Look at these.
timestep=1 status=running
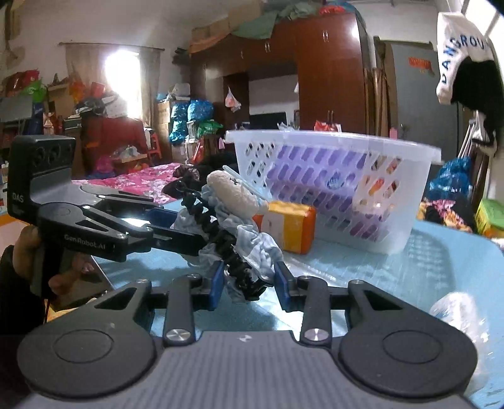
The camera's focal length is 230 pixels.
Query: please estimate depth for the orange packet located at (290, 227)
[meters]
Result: 0.25 meters.
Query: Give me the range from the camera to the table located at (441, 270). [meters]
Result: 0.19 meters.
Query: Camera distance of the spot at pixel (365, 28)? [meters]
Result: 2.03 meters.
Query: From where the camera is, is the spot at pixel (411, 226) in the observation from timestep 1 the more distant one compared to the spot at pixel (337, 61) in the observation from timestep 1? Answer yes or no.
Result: No.
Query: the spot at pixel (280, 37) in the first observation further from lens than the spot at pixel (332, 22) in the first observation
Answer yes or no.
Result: Yes.
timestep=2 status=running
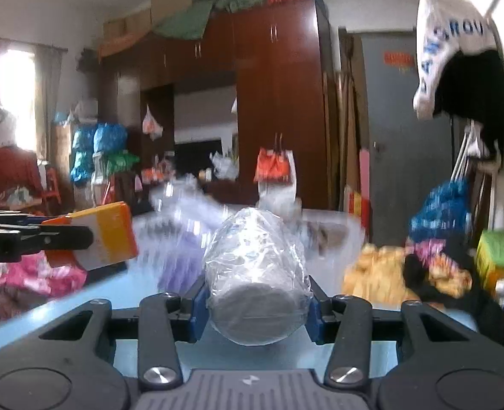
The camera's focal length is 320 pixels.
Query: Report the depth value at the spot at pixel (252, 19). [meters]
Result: 2.49 meters.
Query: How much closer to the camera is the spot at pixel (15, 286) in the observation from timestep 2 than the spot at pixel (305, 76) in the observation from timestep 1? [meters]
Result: 1.42 meters.
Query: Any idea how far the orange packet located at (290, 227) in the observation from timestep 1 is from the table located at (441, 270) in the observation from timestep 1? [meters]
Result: 0.19 meters.
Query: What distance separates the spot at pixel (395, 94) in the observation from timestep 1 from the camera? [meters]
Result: 2.01 meters.
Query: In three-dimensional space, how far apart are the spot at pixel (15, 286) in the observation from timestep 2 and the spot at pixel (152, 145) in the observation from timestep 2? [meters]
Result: 2.63 meters.
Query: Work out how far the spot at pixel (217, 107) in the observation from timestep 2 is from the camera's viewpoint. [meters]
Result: 3.30 meters.
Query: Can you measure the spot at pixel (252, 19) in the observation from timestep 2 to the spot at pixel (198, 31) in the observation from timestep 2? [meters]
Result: 0.56 meters.
